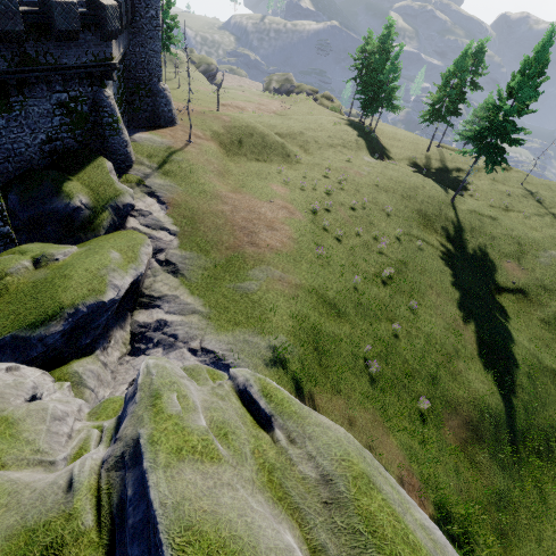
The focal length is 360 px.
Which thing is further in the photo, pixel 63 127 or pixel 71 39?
pixel 63 127

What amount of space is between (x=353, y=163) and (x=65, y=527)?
38833mm

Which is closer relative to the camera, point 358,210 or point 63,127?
point 63,127

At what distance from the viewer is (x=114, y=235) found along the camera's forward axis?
20037 mm

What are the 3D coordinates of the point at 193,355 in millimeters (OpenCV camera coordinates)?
(-3526, 3189, 15071)

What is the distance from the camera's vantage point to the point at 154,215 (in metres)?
22.5

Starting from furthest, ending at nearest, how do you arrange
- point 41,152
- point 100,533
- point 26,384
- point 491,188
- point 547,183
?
point 547,183 > point 491,188 > point 41,152 > point 26,384 > point 100,533

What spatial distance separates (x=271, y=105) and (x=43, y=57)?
43.7 metres

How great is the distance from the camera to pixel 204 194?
2479 cm

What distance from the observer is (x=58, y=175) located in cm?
2027

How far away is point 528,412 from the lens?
22.9 meters

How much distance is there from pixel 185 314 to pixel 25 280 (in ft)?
22.5

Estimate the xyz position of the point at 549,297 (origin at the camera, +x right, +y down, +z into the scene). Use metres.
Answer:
(21.55, 1.46, 30.51)

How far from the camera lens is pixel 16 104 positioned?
61.4 feet

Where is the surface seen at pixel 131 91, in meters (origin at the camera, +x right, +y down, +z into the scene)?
(-12.77, -16.22, 30.20)

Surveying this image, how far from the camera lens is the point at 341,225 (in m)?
28.3

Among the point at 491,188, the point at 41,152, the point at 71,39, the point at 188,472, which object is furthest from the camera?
the point at 491,188

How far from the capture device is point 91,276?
14759 mm

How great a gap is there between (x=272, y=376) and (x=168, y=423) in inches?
373

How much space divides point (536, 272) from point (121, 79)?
37807 millimetres

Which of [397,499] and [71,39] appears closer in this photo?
[397,499]

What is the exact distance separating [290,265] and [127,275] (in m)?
8.69

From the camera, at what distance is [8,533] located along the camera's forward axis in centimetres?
436
